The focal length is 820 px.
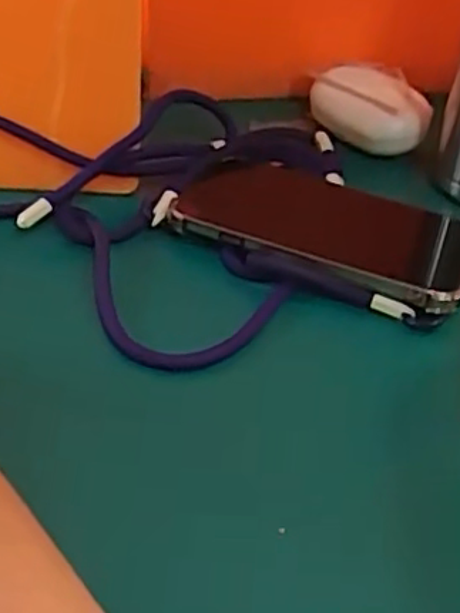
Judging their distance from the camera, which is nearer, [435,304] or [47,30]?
[435,304]

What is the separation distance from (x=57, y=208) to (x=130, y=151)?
58 millimetres

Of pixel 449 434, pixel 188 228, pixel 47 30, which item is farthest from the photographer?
pixel 47 30

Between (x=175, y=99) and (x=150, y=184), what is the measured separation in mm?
52

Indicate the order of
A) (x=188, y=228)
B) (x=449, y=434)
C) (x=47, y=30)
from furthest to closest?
1. (x=47, y=30)
2. (x=188, y=228)
3. (x=449, y=434)

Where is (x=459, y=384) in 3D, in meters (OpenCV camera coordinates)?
(0.115, 0.039, 0.404)

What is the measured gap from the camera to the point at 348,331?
0.407 metres

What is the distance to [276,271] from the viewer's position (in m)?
0.426

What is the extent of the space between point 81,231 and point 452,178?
222 millimetres

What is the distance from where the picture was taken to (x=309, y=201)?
0.485m

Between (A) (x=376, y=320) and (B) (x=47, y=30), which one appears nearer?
(A) (x=376, y=320)

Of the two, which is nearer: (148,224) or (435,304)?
(435,304)

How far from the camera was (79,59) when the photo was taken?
0.526 m

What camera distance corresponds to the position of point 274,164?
49.9 cm

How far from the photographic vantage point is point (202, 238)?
44.7cm

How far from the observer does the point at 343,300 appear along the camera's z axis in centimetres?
42.0

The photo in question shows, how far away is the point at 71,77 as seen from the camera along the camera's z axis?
53.4cm

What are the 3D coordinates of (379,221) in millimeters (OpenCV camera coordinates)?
(88, -49, 478)

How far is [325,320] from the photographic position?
1.349 feet

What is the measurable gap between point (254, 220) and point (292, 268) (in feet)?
0.257

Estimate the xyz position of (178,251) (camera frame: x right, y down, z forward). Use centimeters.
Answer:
(-2.8, -3.0, 45.4)

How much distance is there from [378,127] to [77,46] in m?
0.194

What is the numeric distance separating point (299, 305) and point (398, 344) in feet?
0.175
